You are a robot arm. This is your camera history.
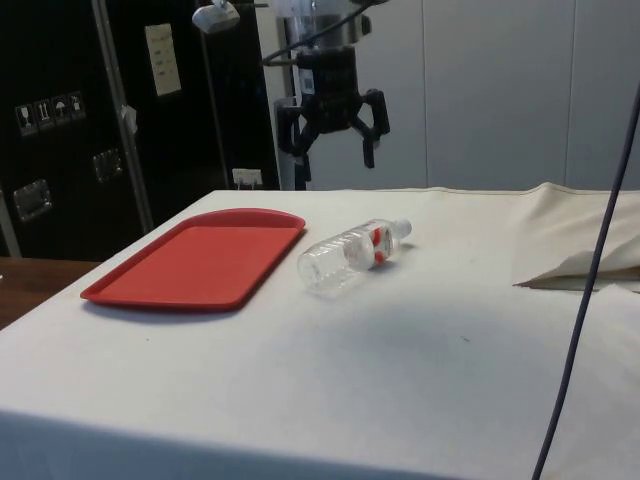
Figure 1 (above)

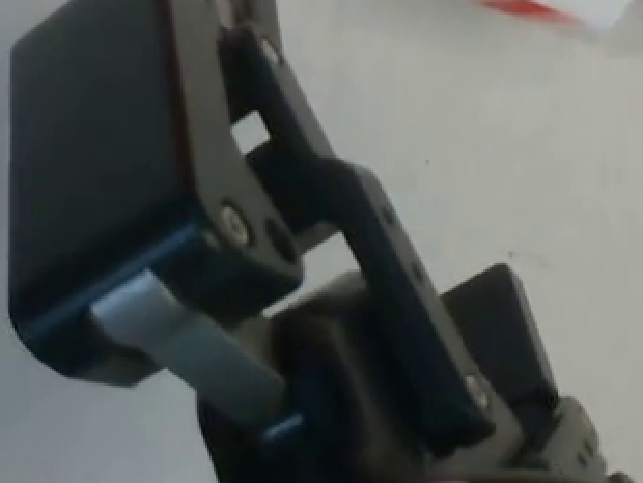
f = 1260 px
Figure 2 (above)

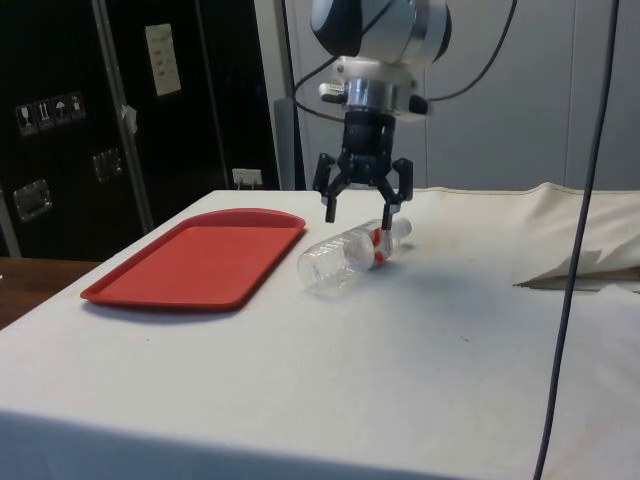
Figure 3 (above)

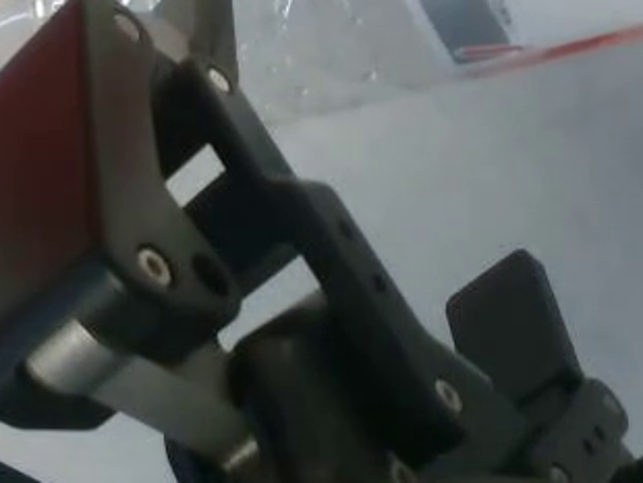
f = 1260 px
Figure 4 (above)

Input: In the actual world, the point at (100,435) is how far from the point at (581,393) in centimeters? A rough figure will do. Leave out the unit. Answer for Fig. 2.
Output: 21
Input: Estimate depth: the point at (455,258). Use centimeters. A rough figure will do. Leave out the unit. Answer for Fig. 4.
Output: 40
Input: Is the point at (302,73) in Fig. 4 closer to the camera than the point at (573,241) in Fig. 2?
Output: yes
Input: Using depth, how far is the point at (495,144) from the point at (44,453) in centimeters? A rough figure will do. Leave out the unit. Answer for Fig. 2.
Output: 23
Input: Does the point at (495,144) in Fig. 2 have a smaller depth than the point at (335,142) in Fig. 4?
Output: no
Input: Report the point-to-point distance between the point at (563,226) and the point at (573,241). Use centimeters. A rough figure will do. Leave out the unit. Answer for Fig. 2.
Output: 1
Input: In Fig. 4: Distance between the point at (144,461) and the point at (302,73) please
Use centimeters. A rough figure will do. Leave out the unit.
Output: 34
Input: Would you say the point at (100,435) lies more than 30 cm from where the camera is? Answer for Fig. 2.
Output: yes
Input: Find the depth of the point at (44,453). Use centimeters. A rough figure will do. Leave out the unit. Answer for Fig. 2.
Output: 54
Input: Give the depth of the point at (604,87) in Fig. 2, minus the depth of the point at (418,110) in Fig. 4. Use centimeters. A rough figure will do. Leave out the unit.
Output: 11
